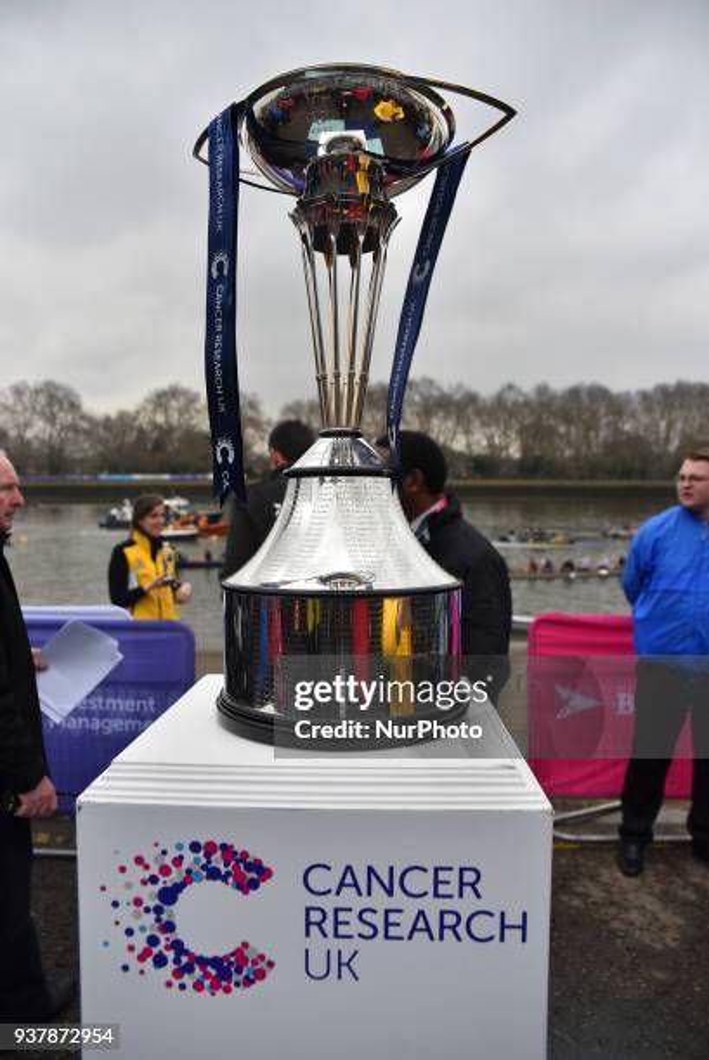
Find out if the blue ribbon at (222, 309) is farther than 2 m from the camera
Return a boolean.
False

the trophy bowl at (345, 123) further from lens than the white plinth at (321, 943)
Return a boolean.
True

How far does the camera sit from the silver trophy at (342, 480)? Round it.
1.14 m

